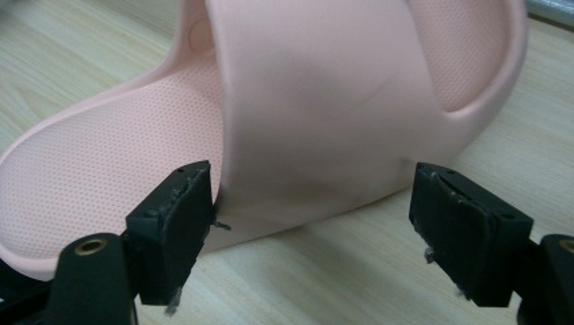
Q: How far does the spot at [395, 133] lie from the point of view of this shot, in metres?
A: 0.114 metres
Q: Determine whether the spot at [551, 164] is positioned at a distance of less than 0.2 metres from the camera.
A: yes
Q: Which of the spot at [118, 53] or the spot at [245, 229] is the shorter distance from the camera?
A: the spot at [245, 229]
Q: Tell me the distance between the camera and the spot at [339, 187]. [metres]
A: 0.123 metres
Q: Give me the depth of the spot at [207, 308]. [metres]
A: 0.138 metres
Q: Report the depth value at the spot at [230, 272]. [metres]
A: 0.140 metres
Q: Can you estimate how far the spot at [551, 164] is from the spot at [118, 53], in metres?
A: 0.247 metres
